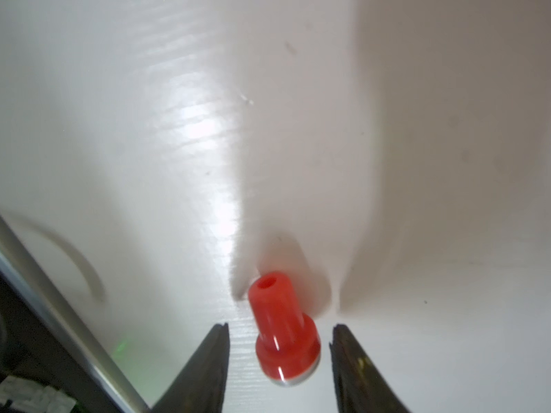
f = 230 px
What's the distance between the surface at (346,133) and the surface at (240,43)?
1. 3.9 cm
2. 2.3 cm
1
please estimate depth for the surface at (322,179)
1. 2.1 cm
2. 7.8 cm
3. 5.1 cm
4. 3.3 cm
2
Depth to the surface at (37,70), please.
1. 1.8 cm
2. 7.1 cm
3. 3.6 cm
2
